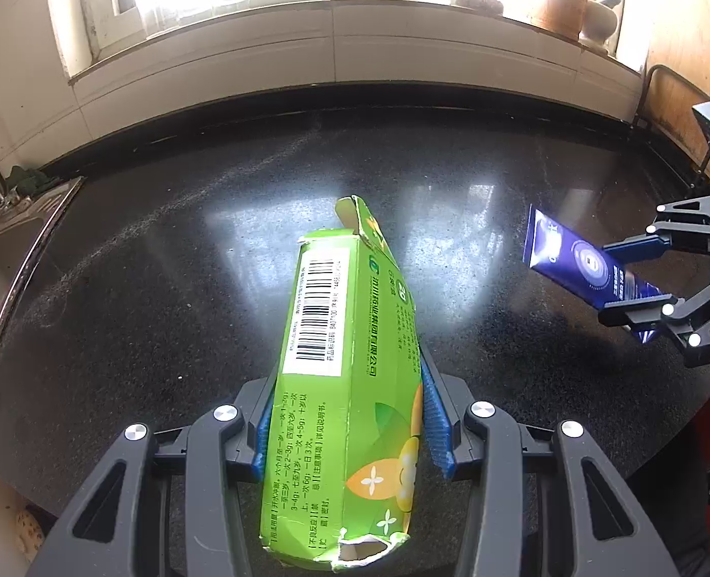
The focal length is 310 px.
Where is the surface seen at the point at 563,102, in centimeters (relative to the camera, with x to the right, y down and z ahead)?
(39.8, -34.6, 41.0)

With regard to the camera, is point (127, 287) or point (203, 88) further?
point (203, 88)

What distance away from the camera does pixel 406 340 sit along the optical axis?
10.7 cm

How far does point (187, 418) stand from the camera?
156mm

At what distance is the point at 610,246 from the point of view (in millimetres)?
172

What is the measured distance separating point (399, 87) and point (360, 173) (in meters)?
0.214

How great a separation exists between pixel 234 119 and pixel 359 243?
0.420 metres

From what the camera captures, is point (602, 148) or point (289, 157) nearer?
point (289, 157)

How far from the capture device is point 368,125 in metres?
0.370

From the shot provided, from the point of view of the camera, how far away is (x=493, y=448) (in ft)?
0.204

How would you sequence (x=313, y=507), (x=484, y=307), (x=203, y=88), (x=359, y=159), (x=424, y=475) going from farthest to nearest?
(x=203, y=88)
(x=359, y=159)
(x=484, y=307)
(x=424, y=475)
(x=313, y=507)

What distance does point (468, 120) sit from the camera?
1.287ft

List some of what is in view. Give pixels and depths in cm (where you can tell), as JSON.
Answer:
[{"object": "white tiled window wall", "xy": [339, 49]}, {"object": "green cardboard carton", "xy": [344, 383], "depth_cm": 8.1}, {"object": "tube", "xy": [577, 266], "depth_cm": 15.9}]

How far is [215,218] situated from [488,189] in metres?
0.270

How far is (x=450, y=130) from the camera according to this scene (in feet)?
1.196

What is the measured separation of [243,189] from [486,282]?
9.48 inches

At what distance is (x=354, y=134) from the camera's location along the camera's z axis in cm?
35.4

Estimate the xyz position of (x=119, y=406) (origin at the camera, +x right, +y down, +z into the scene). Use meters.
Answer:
(-0.158, 0.082, 0.154)
